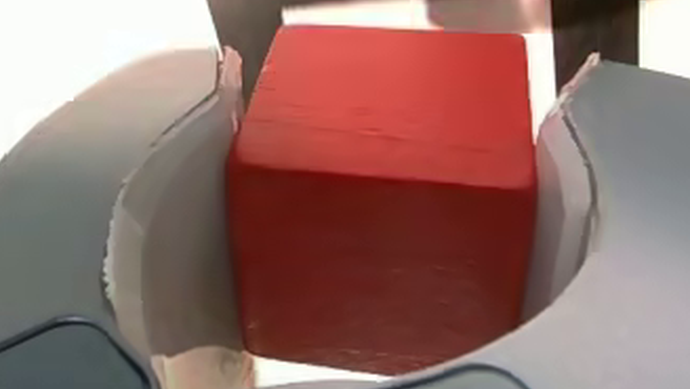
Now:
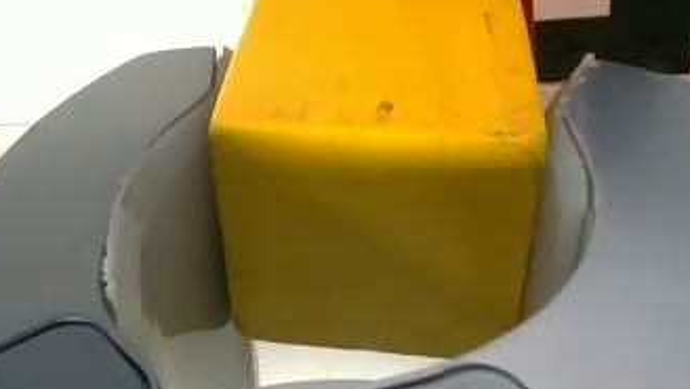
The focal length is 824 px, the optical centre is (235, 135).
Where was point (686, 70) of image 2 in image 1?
hidden
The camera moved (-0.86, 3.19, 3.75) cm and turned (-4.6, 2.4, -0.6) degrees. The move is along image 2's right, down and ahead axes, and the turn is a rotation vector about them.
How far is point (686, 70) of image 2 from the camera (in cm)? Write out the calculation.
In image 1: hidden, so can't triangulate
Depth ≈ 18.9 cm
